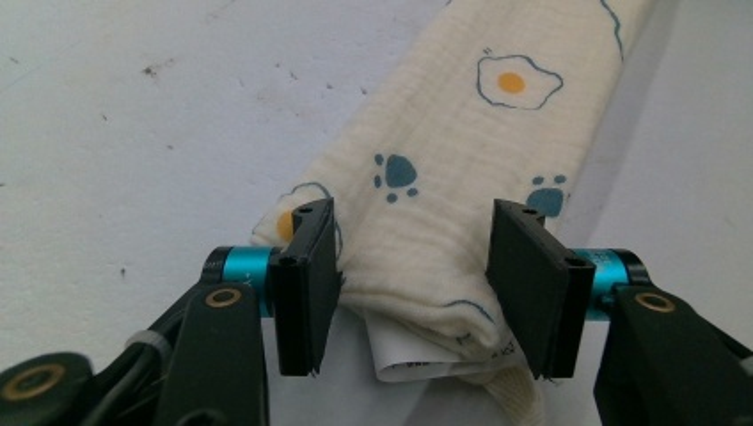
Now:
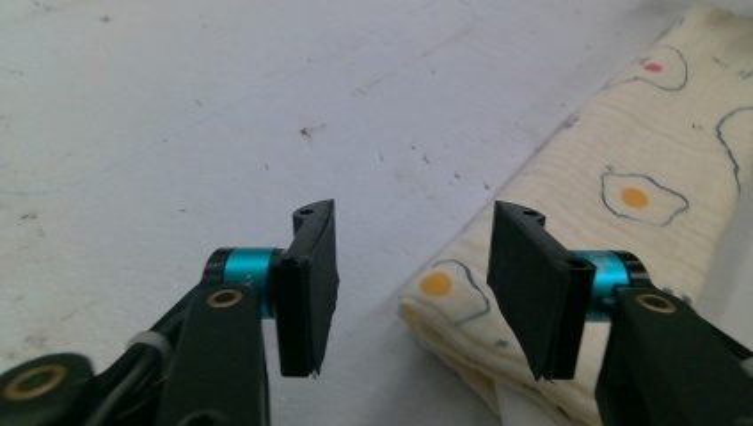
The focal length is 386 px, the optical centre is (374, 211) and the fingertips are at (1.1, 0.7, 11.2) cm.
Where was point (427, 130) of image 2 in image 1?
[293, 44]
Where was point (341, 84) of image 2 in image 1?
[190, 12]
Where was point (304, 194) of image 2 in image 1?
[152, 138]
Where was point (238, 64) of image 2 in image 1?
[62, 9]
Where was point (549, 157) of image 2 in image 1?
[424, 41]
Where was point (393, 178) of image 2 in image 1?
[255, 102]
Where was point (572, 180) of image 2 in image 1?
[447, 68]
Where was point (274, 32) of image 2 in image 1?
out of view
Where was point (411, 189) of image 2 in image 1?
[276, 109]
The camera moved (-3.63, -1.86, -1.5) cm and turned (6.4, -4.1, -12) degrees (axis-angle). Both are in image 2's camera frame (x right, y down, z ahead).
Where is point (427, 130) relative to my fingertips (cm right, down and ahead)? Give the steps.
Match in image 1: (293, 44)
Lens distortion: small
Corrected for the turn = (293, 44) rotated by (-6.4, 4.1, 12) degrees = (354, 84)
Disparity in x = 354 − 427 = -73 px
Pixels from centre = 354 − 374 = -20 px
Depth = (focal length × move right − pixels from centre × move ahead) / disparity = (386 × (-3.63) − (-20) × (-1.5)) / (-73) = (-1401.18 − 30) / (-73) = -1431.18 / (-73) = 19.6 cm
Right of the camera = (x − centre x) × depth / focal length = (427 − 374) × 19.6 / 386 = 2.7 cm
Down from the camera = (y − centre y) × depth / focal length = (130 − 211) × 19.6 / 386 = -4.1 cm
From the fingertips = (right, down, depth) − fingertips = (2.7, -4.1, 19.6) − (1.1, 0.7, 11.2) = (1.6, -4.8, 8.4) cm
Between the fingers? no
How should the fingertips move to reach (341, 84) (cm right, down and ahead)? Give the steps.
Match in image 1: (190, 12)
Lens distortion: small
Corrected for the turn = (190, 12) rotated by (-6.4, 4.1, 12) degrees = (268, 40)
Disparity in x = 268 − 341 = -73 px
Pixels from centre = 268 − 374 = -106 px
Depth = (focal length × move right − pixels from centre × move ahead) / disparity = (386 × (-3.63) − (-106) × (-1.5)) / (-73) = (-1401.18 − 159) / (-73) = -1560.18 / (-73) = 21.4 cm
Right of the camera = (x − centre x) × depth / focal length = (341 − 374) × 21.4 / 386 = -1.8 cm
Down from the camera = (y − centre y) × depth / focal length = (84 − 211) × 21.4 / 386 = -7.0 cm
From the fingertips = (right, down, depth) − fingertips = (-1.8, -7.0, 21.4) − (1.1, 0.7, 11.2) = (-2.9, -7.7, 10.2) cm
Between the fingers? no
